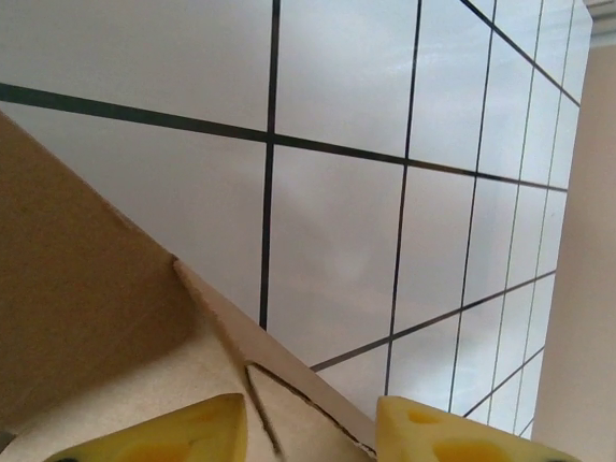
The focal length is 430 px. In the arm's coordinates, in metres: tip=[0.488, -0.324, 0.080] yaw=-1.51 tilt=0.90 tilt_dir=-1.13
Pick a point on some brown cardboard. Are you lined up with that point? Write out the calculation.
Brown cardboard: pixel (77, 308)
Spot straight below the gripper: (196, 363)
Error right in the picture: about -0.029 m
Error up in the picture: about 0.022 m
Picture right, in the arm's axes = (cos(yaw), sin(yaw)) = (cos(-1.51), sin(-1.51)) = (0.061, -0.998)
Picture up, in the arm's axes = (-sin(yaw), cos(yaw)) = (0.998, 0.061)
Move = error right * picture right + error up * picture up = -0.029 * (0.061, -0.998) + 0.022 * (0.998, 0.061) = (0.020, 0.030) m
New position = tip + move = (0.488, -0.324) + (0.020, 0.030) = (0.508, -0.294) m
Length of the move = sqrt(0.020^2 + 0.030^2) = 0.036 m
Lined up (within 0.02 m)? 0.036 >= 0.02, so no
